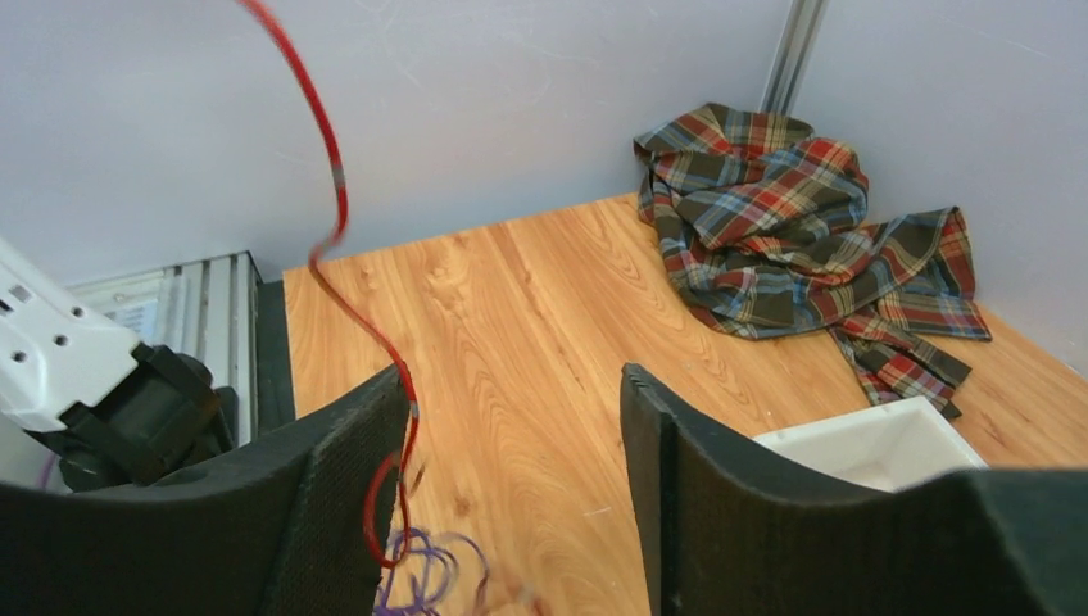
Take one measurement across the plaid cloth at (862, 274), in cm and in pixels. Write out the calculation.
Real size ≈ 41.0 cm
Edge pixels: (647, 172), (989, 335)
Size in pixels = √((989 − 647)² + (335 − 172)²) = 379 px
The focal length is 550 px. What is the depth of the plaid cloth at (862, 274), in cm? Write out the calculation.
Distance = focal length × real size ÷ size in pixels = 550 × 41.0 ÷ 379 = 59.5 cm
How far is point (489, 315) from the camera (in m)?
0.579
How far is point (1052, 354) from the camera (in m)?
0.543
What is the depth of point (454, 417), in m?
0.489
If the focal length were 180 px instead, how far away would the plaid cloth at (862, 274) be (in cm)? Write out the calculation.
Distance = focal length × real size ÷ size in pixels = 180 × 41.0 ÷ 379 = 19.5 cm
